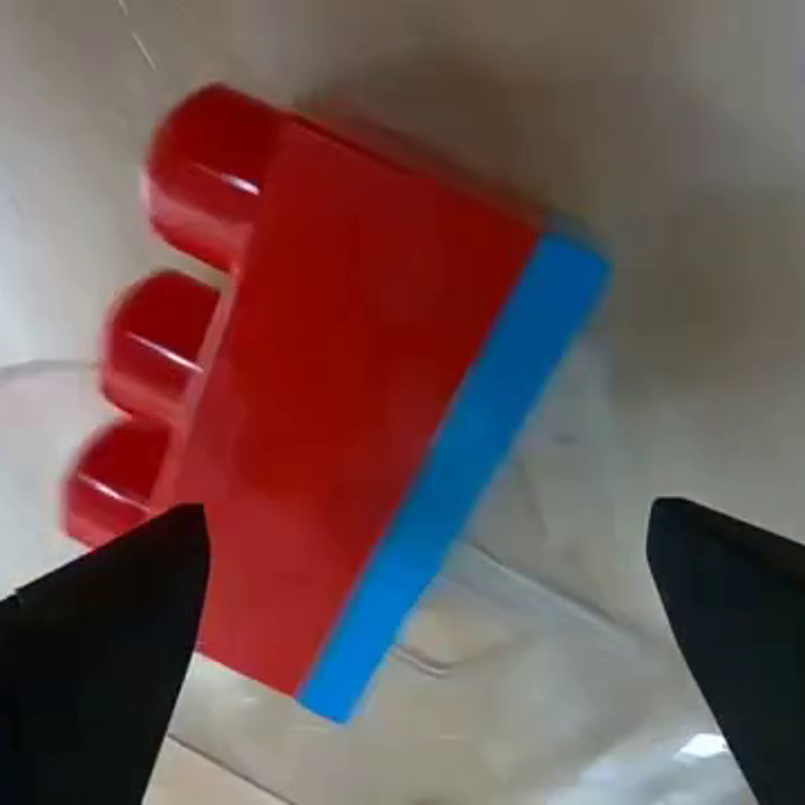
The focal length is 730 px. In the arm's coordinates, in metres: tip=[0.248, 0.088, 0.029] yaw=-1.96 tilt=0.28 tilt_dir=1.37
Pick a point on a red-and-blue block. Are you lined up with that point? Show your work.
Red-and-blue block: pixel (345, 468)
Where the gripper would land: (448, 505)
Offset right in the picture ≈ -0.016 m
Offset up in the picture ≈ 0.005 m
Picture right, in the arm's axes = (cos(yaw), sin(yaw)) = (cos(-1.96), sin(-1.96)) = (-0.379, -0.925)
Picture up, in the arm's axes = (-sin(yaw), cos(yaw)) = (0.925, -0.379)
Move = offset right × picture right + offset up × picture up = -0.016 × (-0.379, -0.925) + 0.005 × (0.925, -0.379) = (0.011, 0.013) m
Goal = tip + move = (0.248, 0.088) + (0.011, 0.013) = (0.259, 0.101) m
Length of the move = √(0.011² + 0.013²) = 0.017 m
Lined up (within 0.02 m)? 0.017 < 0.02, so yes
